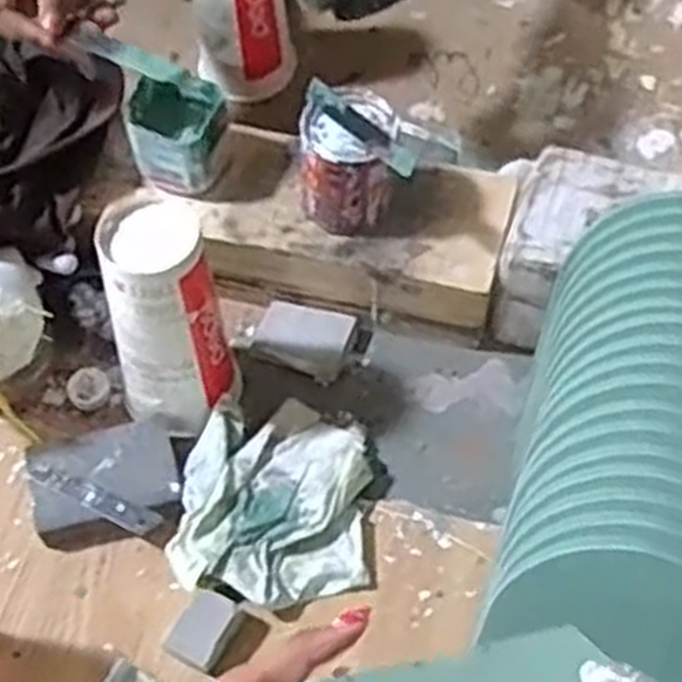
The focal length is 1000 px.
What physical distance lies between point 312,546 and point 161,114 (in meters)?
0.332

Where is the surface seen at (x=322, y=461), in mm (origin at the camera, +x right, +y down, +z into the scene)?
(-13, 84, 687)

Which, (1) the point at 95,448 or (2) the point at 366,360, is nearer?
(1) the point at 95,448

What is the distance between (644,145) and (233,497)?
47.0 centimetres

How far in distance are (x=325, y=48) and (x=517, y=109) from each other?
0.619 ft

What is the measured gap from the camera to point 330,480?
2.210 ft

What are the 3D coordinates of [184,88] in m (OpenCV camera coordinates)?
(-0.114, -0.180, 0.752)

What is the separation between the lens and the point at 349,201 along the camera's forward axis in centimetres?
70.1

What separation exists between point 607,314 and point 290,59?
0.438m

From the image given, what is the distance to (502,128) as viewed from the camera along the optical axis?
0.899 meters

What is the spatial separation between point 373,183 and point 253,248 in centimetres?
10.7

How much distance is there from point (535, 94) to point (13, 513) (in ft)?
1.870

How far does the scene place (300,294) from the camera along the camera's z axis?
2.517ft

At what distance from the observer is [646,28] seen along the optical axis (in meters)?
0.953

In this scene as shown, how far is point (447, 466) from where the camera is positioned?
714 millimetres

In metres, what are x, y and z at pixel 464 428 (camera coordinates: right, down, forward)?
(0.088, 0.065, 0.729)

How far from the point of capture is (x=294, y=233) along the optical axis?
2.441 ft

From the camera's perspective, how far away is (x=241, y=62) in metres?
0.907

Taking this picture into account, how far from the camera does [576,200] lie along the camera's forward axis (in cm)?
71.6
